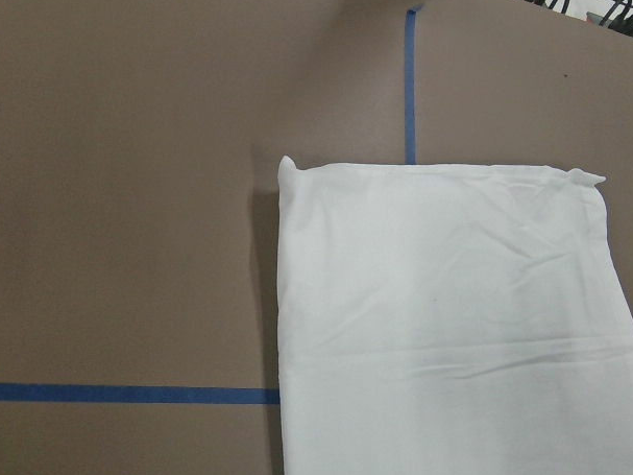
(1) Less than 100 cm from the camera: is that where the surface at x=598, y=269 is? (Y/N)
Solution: Y
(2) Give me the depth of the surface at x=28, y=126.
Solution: 32 cm
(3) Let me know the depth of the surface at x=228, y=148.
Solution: 36 cm
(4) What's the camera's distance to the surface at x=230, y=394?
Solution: 32 cm
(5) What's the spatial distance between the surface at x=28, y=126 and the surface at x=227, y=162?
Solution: 13 cm
